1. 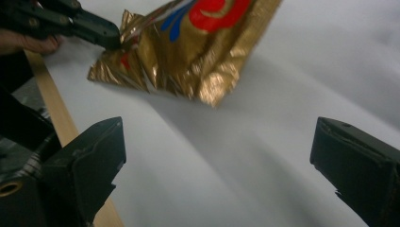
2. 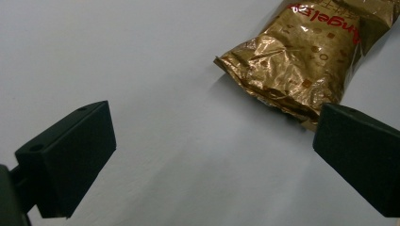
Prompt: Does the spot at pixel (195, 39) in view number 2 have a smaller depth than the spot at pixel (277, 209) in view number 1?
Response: No.

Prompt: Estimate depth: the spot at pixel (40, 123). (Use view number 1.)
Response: 423 millimeters.

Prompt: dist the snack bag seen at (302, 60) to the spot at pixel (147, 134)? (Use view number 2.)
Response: 124 millimeters.

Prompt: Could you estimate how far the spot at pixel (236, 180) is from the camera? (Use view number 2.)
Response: 132 millimeters.

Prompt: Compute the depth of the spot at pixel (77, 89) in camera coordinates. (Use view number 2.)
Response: 174 millimeters.

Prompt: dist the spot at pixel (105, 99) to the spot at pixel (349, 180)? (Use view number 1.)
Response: 201 millimeters.

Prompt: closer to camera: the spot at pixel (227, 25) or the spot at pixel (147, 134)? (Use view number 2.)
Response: The spot at pixel (147, 134).

